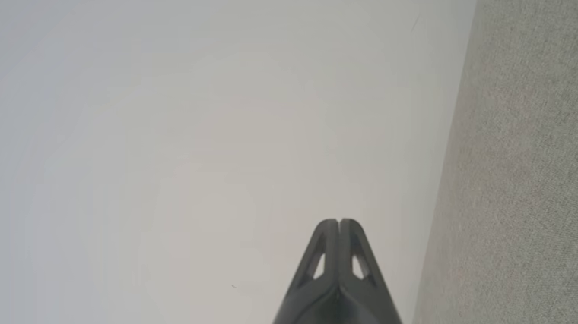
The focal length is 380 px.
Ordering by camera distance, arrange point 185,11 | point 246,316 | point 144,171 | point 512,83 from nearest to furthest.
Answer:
point 512,83 < point 185,11 < point 144,171 < point 246,316

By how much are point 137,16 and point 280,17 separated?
19.0cm

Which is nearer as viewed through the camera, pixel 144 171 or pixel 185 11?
pixel 185 11

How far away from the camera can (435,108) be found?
55.4 centimetres

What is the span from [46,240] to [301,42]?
0.567 m

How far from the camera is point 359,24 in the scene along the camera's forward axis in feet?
1.689

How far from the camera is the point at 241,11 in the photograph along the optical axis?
52.0 centimetres

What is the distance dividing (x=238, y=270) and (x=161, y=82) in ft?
1.176

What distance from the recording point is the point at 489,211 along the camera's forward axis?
0.855ft

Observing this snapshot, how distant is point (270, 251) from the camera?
0.694 metres

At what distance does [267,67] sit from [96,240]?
1.447ft

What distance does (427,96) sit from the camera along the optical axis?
1.798 feet

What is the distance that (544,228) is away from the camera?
192mm

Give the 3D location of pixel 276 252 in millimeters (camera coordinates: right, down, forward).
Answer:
(-21, 165, 695)

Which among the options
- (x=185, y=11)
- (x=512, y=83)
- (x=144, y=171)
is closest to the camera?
(x=512, y=83)

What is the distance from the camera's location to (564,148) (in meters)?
0.177

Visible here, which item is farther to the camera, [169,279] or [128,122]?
[169,279]

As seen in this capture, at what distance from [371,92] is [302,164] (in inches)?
6.33

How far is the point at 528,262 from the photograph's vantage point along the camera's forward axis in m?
0.207

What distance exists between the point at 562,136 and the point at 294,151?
452 mm

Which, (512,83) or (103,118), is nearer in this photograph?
(512,83)

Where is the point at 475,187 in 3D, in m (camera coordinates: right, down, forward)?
(0.151, 0.021, 0.290)

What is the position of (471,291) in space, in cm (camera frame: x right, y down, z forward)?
(15.0, 10.7, 29.3)
